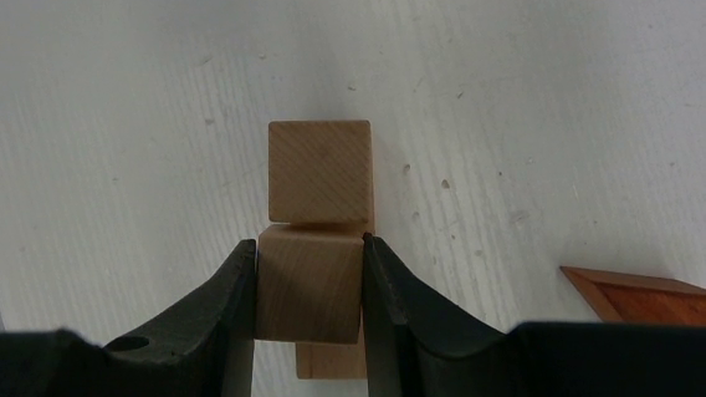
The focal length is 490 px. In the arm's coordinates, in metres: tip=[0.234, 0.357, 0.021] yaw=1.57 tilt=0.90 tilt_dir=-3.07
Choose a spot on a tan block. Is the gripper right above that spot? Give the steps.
Tan block: pixel (308, 295)
Where the gripper would land: (313, 237)
Error right in the image ~ -0.001 m
Error up in the image ~ -0.016 m
Image right, in the arm's axes = (cos(yaw), sin(yaw)) = (cos(1.57), sin(1.57)) = (0.001, 1.000)
Image up, in the arm's axes = (-sin(yaw), cos(yaw)) = (-1.000, 0.001)
Move = error right * image right + error up * image up = -0.001 * (0.001, 1.000) + (-0.016) * (-1.000, 0.001) = (0.016, -0.001) m
New position = tip + move = (0.234, 0.357) + (0.016, -0.001) = (0.250, 0.356) m
Length of the move = sqrt(0.016**2 + (-0.001)**2) = 0.016 m
Lined up (within 0.02 m)? 0.016 < 0.02, so yes
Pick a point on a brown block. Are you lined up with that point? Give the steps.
Brown block: pixel (638, 295)
Where the gripper would land: (313, 237)
Error right in the image ~ 0.100 m
Error up in the image ~ -0.018 m
Image right, in the arm's axes = (cos(yaw), sin(yaw)) = (cos(1.57), sin(1.57)) = (0.001, 1.000)
Image up, in the arm's axes = (-sin(yaw), cos(yaw)) = (-1.000, 0.001)
Move = error right * image right + error up * image up = 0.100 * (0.001, 1.000) + (-0.018) * (-1.000, 0.001) = (0.018, 0.100) m
New position = tip + move = (0.234, 0.357) + (0.018, 0.100) = (0.252, 0.457) m
Length of the move = sqrt(0.018**2 + 0.100**2) = 0.102 m
Lined up (within 0.02 m)? 0.102 >= 0.02, so no
